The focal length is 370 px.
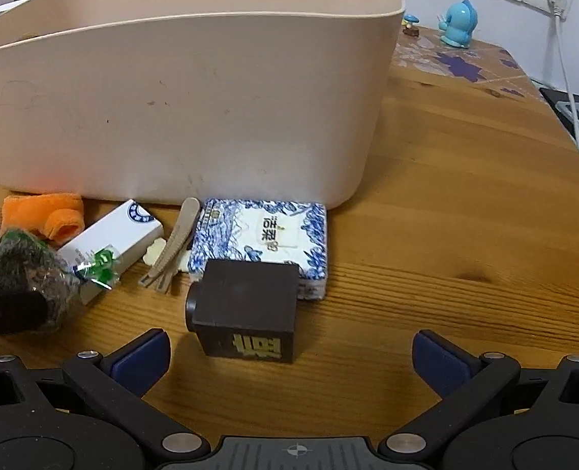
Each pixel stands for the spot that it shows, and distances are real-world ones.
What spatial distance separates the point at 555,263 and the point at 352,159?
0.478 feet

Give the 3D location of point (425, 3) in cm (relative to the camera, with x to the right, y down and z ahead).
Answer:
(19.7, -34.1, 45.8)

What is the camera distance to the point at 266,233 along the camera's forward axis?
17.4 cm

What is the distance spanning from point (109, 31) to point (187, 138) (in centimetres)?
6.1

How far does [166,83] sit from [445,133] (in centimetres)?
22.4

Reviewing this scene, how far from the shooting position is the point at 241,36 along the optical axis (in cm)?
12.2

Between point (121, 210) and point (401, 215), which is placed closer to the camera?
point (121, 210)

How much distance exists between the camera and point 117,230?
184 millimetres

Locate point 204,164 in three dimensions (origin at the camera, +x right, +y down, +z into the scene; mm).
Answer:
(-40, -33, 174)

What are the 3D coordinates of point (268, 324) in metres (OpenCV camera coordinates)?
(-0.007, 0.032, 0.134)

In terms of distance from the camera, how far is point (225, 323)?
0.13m

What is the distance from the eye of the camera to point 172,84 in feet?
0.46

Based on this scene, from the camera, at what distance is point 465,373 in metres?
0.09

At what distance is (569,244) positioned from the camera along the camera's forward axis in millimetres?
205

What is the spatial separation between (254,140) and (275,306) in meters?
0.07

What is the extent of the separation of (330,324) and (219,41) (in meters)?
0.13

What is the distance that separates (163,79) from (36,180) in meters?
0.13

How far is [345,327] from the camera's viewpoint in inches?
6.60

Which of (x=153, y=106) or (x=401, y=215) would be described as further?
(x=401, y=215)

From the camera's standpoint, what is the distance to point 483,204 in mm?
225

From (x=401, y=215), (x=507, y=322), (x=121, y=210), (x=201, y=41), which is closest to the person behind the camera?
(x=201, y=41)

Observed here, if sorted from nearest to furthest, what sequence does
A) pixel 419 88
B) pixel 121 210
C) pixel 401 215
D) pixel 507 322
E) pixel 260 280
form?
pixel 260 280 → pixel 507 322 → pixel 121 210 → pixel 401 215 → pixel 419 88

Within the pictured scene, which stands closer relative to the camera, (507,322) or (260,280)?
(260,280)
